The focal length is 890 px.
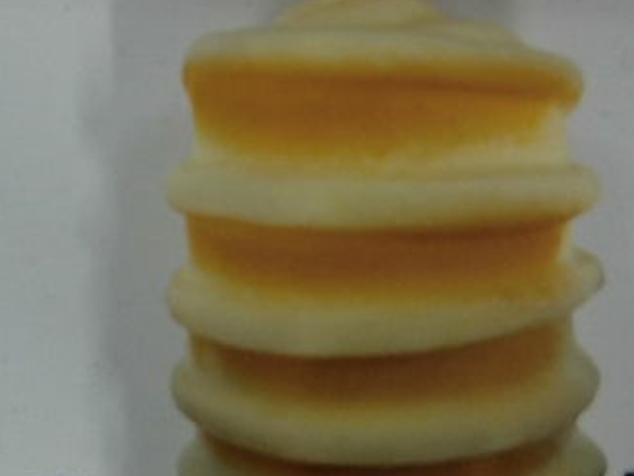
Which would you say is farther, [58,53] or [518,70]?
[58,53]

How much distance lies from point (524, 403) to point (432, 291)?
0.069ft

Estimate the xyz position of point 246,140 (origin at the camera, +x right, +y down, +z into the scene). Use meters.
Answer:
(-0.010, -0.013, 0.120)

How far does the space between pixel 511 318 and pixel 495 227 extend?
0.040 feet

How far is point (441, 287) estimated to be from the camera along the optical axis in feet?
0.384

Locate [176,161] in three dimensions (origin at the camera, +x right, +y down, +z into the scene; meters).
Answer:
(-0.025, -0.013, 0.155)

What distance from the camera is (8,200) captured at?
0.158 meters

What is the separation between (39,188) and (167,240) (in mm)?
25

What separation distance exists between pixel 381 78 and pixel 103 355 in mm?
83

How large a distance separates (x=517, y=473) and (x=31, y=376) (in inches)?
3.57

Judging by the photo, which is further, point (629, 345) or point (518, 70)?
point (629, 345)

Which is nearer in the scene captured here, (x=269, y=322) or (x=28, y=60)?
(x=269, y=322)

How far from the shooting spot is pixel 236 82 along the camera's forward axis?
11.9 cm

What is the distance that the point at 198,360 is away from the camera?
13.3 centimetres

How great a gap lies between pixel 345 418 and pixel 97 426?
0.223 ft

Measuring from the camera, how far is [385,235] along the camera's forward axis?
0.115 meters

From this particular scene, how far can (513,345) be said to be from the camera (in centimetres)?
12.2

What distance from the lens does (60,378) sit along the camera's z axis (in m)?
0.168

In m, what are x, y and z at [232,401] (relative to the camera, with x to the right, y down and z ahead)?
(-0.012, 0.023, 0.127)

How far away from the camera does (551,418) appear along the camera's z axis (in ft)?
0.411

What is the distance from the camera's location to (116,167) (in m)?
0.156
